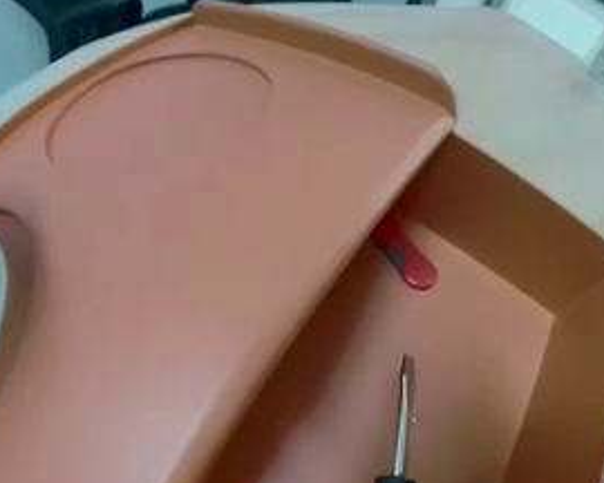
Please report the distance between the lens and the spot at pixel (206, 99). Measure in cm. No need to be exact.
Around 13 cm.
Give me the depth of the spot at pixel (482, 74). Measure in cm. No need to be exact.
Depth: 36 cm.
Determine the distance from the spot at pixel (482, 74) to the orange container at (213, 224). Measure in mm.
About 391 mm, straight-line.
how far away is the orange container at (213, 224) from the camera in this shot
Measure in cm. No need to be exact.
Approximately 9 cm.
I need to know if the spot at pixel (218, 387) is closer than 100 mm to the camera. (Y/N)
Y
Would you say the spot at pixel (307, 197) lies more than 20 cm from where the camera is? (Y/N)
N
